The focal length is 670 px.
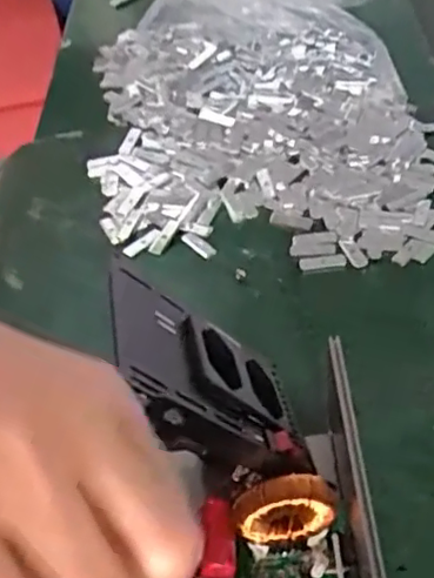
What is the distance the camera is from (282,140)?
44.0 centimetres

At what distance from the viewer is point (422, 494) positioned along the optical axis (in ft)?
0.837

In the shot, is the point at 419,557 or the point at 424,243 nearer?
the point at 419,557

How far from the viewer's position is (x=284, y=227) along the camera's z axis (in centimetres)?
39.2

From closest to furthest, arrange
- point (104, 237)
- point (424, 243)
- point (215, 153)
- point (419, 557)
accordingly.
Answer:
point (419, 557), point (424, 243), point (104, 237), point (215, 153)

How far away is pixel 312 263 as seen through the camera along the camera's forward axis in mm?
365

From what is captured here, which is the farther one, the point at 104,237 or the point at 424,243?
the point at 104,237

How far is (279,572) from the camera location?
0.232 metres

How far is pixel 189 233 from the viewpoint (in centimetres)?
39.4

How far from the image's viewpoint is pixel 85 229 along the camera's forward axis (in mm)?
407

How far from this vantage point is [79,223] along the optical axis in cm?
41.2

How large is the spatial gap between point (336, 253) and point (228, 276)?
0.060 meters

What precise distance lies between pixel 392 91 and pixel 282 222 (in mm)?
152

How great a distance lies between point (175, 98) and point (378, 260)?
7.78 inches

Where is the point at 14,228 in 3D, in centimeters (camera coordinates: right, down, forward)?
(-11.3, -3.2, 41.9)

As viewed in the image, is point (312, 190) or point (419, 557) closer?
point (419, 557)

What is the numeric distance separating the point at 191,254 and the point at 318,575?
203 mm

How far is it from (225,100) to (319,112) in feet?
0.210

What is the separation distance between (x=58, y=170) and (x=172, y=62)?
134 mm

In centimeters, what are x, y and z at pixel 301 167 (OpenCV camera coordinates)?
(5.4, -7.3, 42.6)

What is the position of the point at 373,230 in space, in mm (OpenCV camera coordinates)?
(88, -32, 375)

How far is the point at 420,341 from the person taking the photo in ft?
1.025

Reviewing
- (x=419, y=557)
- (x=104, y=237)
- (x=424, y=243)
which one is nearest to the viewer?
(x=419, y=557)
